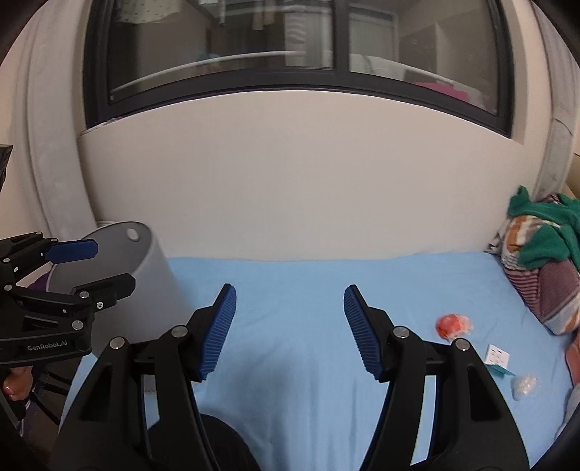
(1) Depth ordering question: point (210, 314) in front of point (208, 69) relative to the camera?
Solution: Yes.
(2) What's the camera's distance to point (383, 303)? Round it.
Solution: 0.53 m.
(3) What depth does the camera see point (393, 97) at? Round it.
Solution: 0.49 m.
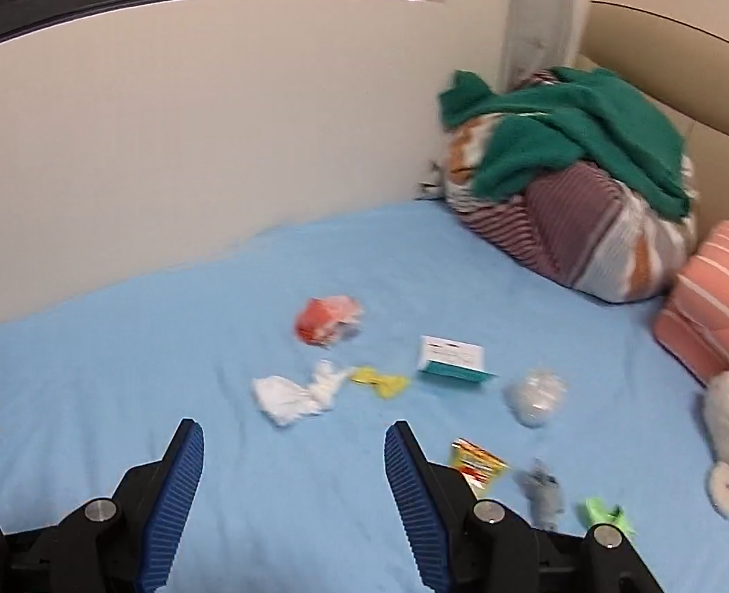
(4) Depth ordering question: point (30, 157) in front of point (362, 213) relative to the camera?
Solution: Yes.
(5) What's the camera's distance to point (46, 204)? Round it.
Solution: 0.55 m.
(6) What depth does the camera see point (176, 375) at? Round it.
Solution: 0.52 m.
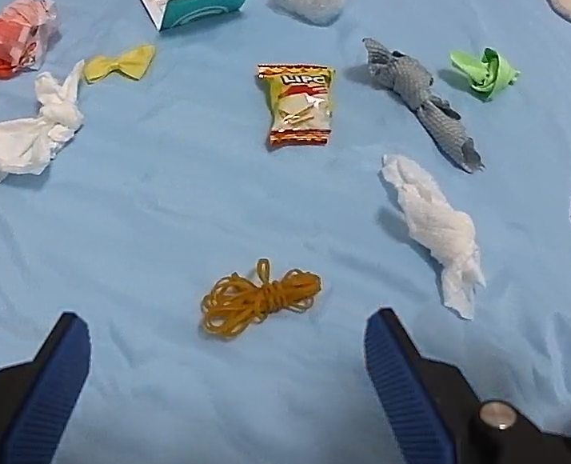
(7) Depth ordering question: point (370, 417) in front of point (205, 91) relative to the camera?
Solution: Yes.
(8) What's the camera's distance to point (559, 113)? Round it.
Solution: 0.41 m.
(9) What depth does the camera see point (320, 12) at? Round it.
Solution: 0.44 m.
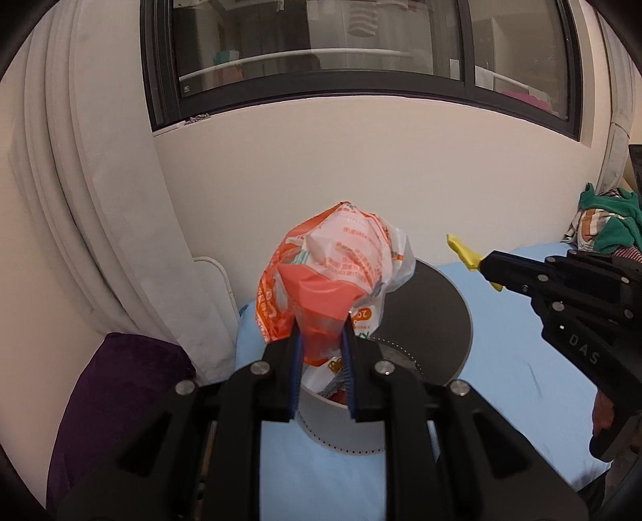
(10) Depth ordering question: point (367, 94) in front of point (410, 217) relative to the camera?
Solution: Yes.
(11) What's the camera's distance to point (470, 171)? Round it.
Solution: 0.55 m.
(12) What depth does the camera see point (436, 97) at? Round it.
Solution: 0.47 m.
